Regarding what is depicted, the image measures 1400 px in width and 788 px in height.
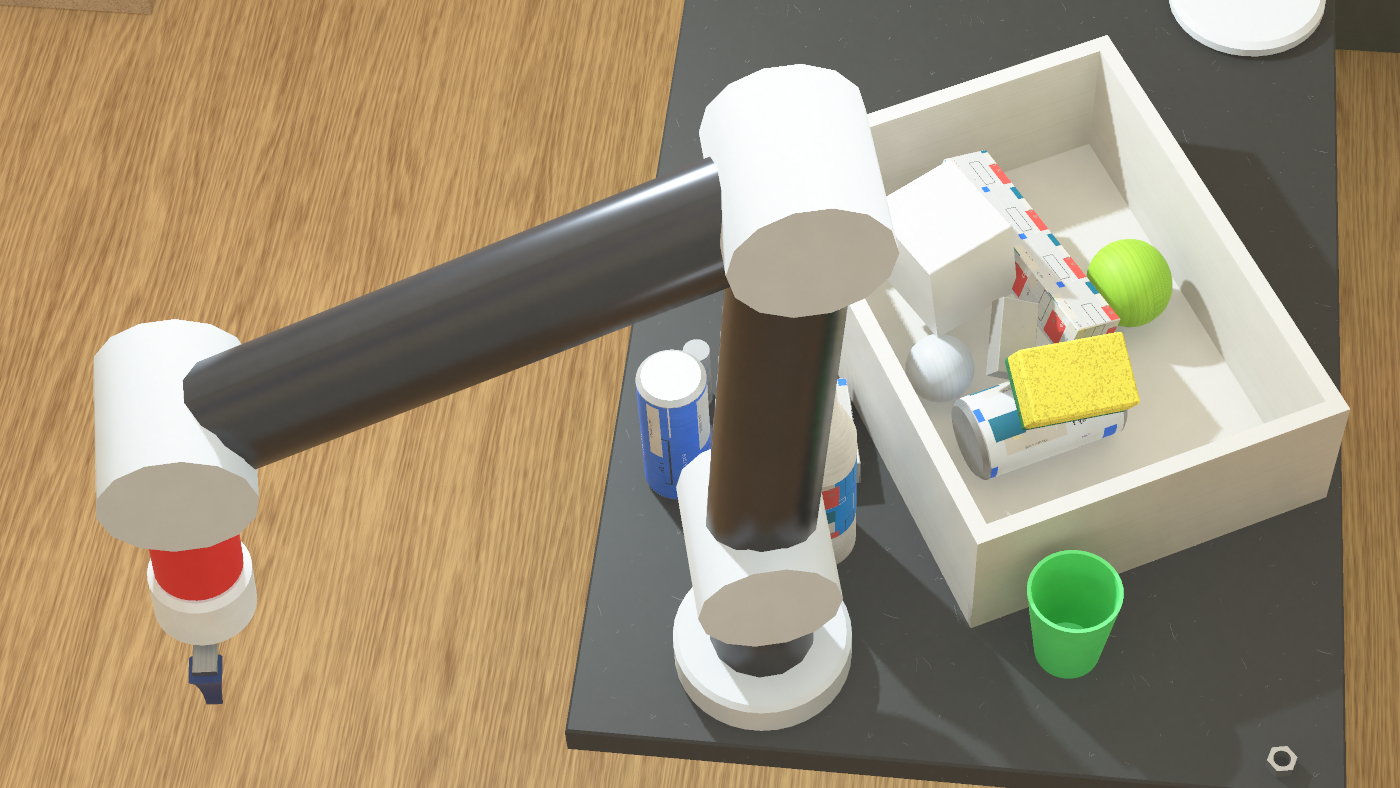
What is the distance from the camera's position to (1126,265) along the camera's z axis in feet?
7.125

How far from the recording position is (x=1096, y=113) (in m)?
2.291

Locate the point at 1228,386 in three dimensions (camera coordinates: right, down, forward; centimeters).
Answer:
(41.8, -0.6, 218.6)

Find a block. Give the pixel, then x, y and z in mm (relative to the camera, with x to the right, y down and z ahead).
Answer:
(1010,332), at (236, -47, 2102)

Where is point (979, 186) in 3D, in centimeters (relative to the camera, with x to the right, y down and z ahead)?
(22.2, -16.5, 219.5)

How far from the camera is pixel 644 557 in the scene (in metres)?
2.120

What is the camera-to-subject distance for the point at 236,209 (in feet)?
11.131

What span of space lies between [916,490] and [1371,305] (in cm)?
132.1

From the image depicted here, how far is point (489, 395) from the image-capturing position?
3.219m

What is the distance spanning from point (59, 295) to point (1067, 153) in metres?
1.475

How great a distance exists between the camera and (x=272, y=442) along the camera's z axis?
5.596ft

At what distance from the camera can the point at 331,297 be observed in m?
3.310

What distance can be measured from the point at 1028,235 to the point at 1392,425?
1124mm

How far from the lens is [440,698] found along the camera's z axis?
299.4cm

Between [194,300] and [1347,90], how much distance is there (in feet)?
4.724

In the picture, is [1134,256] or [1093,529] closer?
[1093,529]

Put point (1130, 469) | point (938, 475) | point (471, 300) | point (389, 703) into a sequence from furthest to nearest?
point (389, 703)
point (1130, 469)
point (938, 475)
point (471, 300)

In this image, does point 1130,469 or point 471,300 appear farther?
point 1130,469
